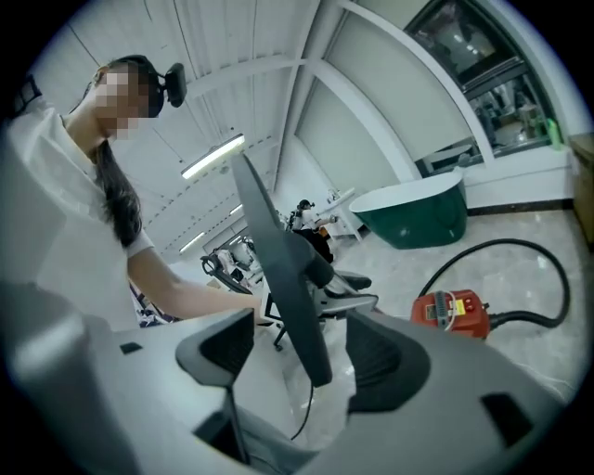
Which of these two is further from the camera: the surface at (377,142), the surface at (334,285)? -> the surface at (377,142)
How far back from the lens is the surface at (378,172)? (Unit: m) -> 1.74 metres
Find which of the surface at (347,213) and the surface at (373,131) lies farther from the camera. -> the surface at (347,213)
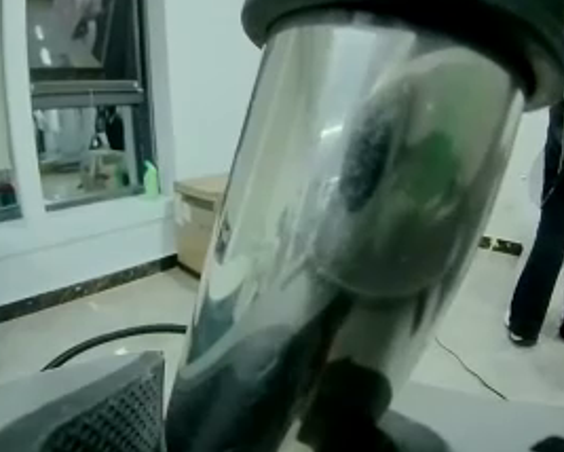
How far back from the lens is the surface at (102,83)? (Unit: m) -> 1.49 metres
